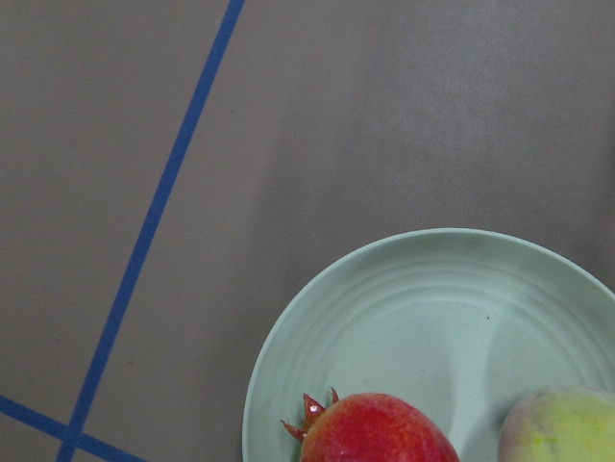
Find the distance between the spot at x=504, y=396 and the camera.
The camera depth at the spot at x=504, y=396 is 9.6 in.
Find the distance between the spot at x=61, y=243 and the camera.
The camera depth at the spot at x=61, y=243 is 11.3 in.
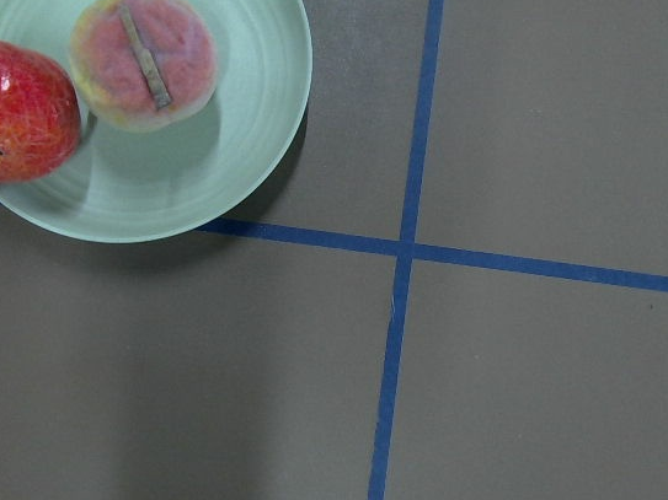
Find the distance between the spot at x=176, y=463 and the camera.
The camera depth at the spot at x=176, y=463 is 14.0 in.
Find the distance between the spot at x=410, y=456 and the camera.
The camera depth at the spot at x=410, y=456 is 14.3 in.
